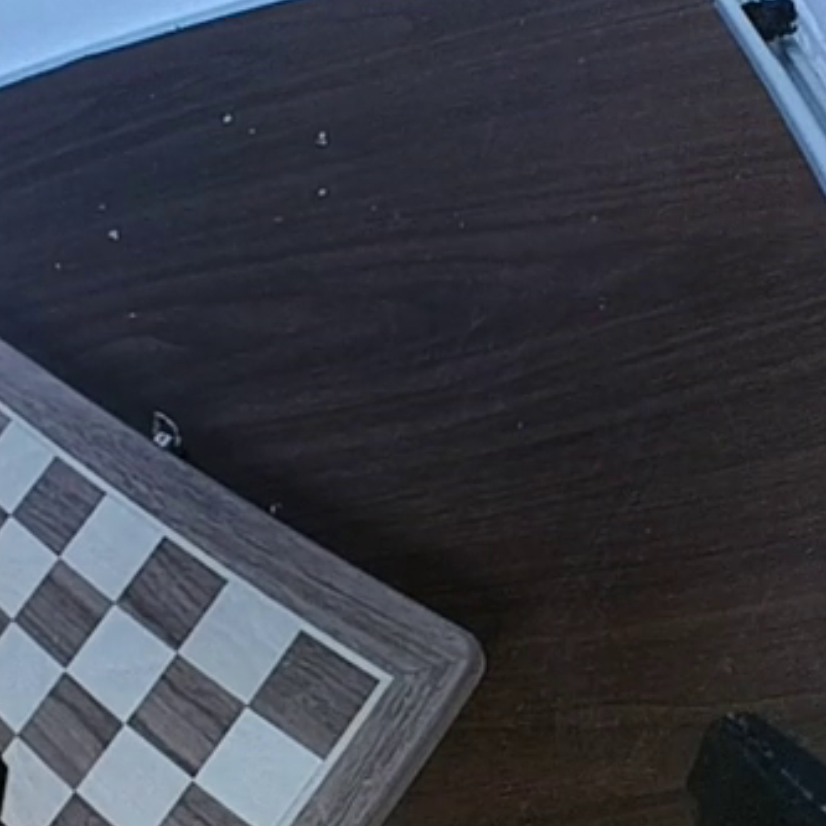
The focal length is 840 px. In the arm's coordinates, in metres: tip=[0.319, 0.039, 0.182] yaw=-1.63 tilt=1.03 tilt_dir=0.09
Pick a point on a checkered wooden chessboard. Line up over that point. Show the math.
Checkered wooden chessboard: at (187, 713)
Spot straight below the gripper: (484, 814)
Gap right in the picture ≈ -0.090 m
Gap up in the picture ≈ 0.035 m
Picture right, in the arm's axes = (cos(yaw), sin(yaw)) = (cos(-1.63), sin(-1.63)) = (-0.059, -0.998)
Picture up, in the arm's axes = (-sin(yaw), cos(yaw)) = (0.998, -0.059)
Move = gap right · picture right + gap up · picture up = -0.090 · (-0.059, -0.998) + 0.035 · (0.998, -0.059) = (0.040, 0.088) m
Target = tip + move = (0.319, 0.039) + (0.040, 0.088) = (0.359, 0.127) m
Length of the move = √(0.040² + 0.088²) = 0.097 m
Lined up to begin with (within 0.02 m)? 0.097 ≥ 0.02, so no
